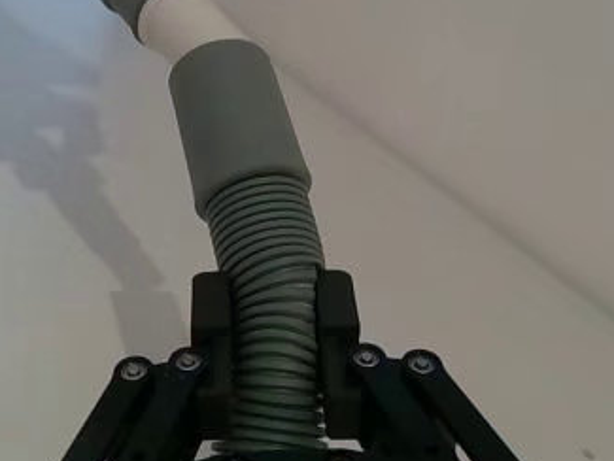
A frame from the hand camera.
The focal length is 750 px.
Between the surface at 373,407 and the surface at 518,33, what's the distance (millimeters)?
About 510 millimeters.
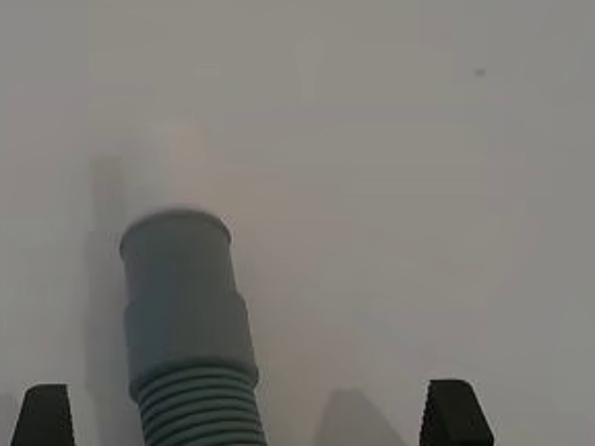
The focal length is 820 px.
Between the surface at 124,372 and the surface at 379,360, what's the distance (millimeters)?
About 56 millimeters.
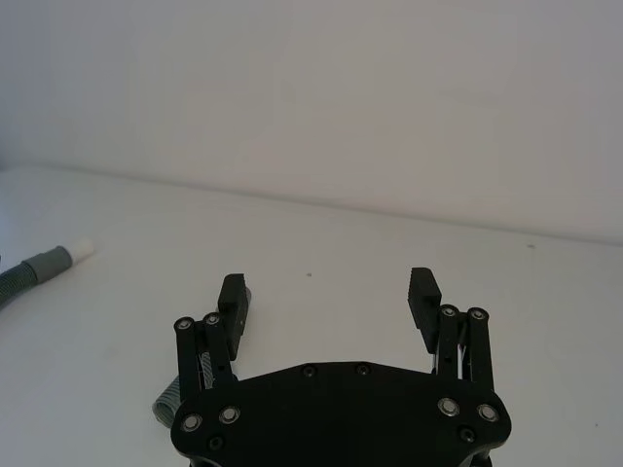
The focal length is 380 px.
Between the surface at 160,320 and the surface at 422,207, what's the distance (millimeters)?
About 374 millimeters.
